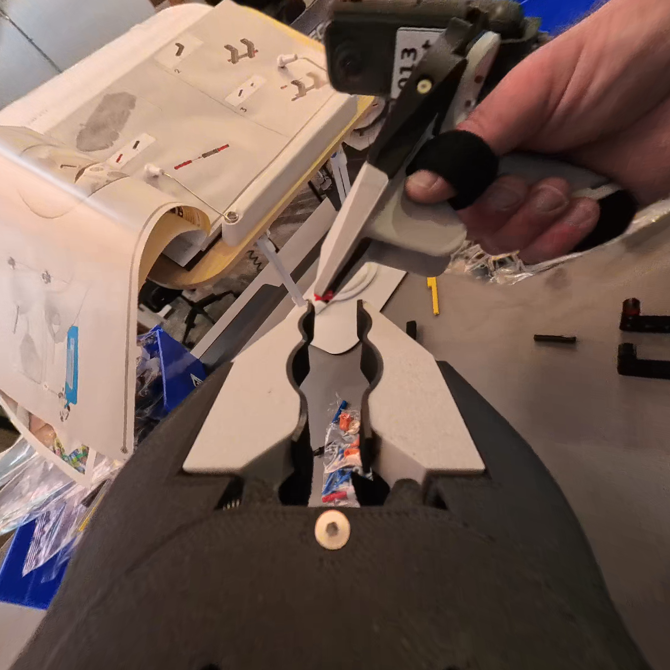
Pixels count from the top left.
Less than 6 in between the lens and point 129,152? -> No.
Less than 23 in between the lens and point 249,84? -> Yes.
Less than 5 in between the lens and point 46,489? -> No.
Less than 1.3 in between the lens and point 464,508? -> No.
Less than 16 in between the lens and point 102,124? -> Yes.
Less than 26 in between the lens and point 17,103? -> Yes.
